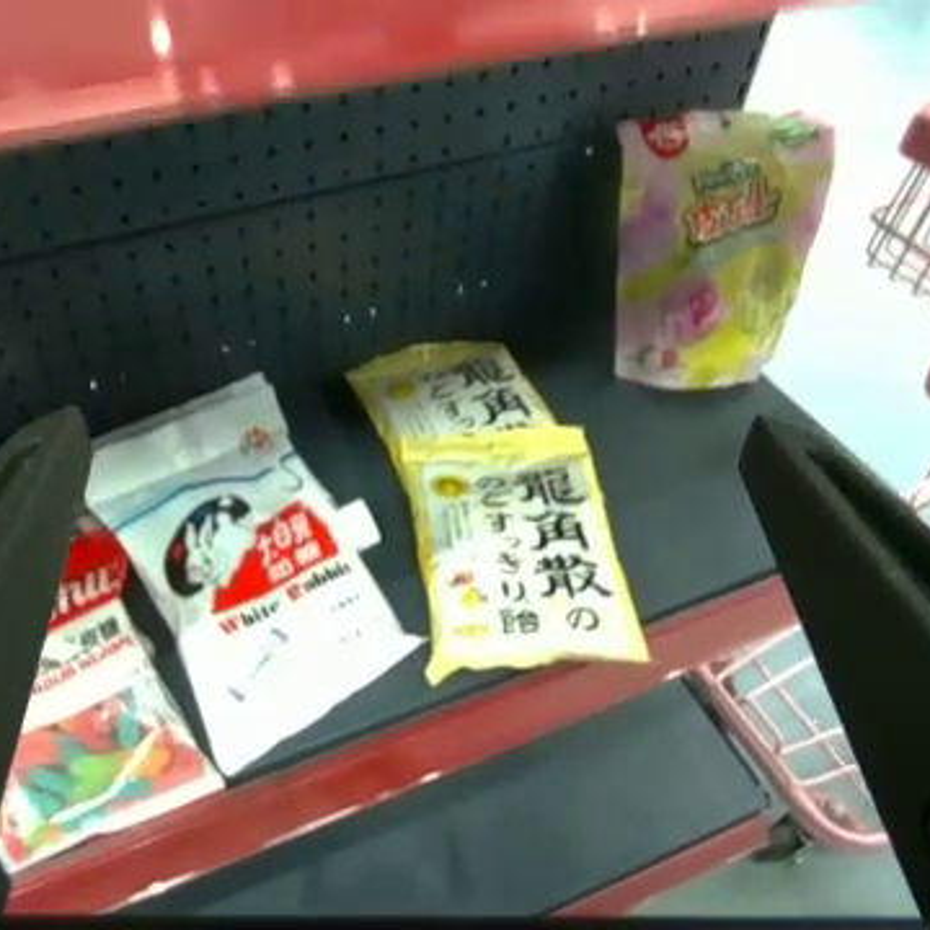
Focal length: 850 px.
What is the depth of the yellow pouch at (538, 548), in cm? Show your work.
Real size ≈ 12.4 cm
Endpoints: (418, 563), (611, 539)
Size in the image = √((611 − 418)² + (563 − 539)²) = 194 px
Distance from the camera = focal length × real size / size in the image = 850 × 12.4 / 194 = 54.3 cm
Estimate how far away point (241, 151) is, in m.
0.53
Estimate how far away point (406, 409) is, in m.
0.63
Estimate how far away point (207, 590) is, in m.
0.49
